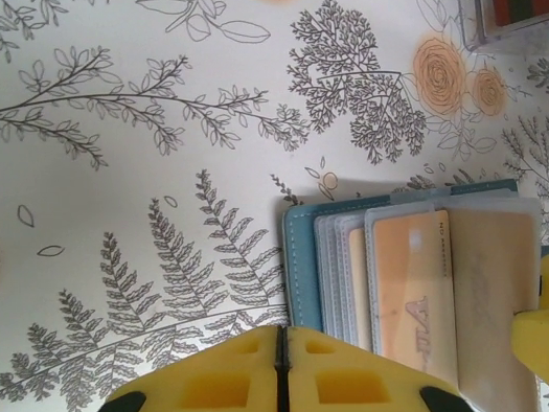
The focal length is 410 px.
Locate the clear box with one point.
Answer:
(480, 7)

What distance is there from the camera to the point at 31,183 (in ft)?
0.388

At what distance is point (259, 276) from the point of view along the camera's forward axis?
15.5 cm

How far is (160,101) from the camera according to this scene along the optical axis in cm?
13.7

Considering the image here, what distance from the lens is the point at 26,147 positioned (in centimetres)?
11.8

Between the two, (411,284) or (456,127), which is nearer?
(411,284)

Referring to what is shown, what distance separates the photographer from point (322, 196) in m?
0.170

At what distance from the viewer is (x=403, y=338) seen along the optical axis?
16.4 cm

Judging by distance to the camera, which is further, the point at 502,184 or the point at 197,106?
the point at 502,184

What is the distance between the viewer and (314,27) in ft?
0.553

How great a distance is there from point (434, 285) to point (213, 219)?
99 millimetres

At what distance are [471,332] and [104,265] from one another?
14.8 cm

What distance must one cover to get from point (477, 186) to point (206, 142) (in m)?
0.146

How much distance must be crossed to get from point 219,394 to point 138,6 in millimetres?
122

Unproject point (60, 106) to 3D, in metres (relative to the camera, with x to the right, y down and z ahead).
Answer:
(-0.065, -0.030, 0.122)

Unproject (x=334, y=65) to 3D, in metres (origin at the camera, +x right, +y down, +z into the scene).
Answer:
(0.026, -0.061, 0.174)

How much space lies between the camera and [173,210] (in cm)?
13.9

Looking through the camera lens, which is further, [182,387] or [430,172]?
[430,172]
